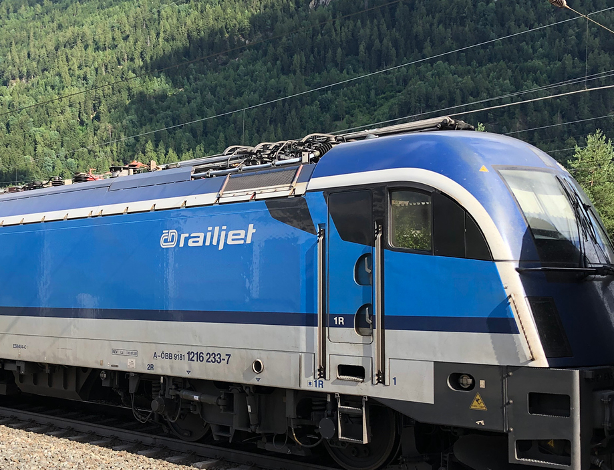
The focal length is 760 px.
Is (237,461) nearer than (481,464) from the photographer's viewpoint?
No

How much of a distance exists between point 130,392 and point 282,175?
161 inches

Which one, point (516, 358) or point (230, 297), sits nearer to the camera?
point (516, 358)

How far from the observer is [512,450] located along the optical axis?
6993mm

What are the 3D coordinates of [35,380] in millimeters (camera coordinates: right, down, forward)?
(-4702, 2508, 12860)

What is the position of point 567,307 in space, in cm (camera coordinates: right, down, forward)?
(247, 69, 744)

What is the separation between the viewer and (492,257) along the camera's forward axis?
728 centimetres

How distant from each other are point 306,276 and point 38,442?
17.1ft

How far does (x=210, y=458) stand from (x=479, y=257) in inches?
178

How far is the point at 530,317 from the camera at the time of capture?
7092 millimetres

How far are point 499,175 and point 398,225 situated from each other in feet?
3.57

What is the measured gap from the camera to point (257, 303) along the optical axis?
8988 millimetres

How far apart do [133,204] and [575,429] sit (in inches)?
262

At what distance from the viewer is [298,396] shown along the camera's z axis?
8799mm

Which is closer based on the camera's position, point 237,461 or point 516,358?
point 516,358

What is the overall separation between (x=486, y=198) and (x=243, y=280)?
3.08 meters

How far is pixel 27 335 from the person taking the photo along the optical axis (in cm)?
1216

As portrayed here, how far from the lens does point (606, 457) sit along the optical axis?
23.3ft

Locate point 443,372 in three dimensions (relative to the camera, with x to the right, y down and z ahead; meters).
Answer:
(1.32, 1.33, 7.46)

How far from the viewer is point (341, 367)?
8.22 m

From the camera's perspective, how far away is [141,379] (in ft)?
36.0
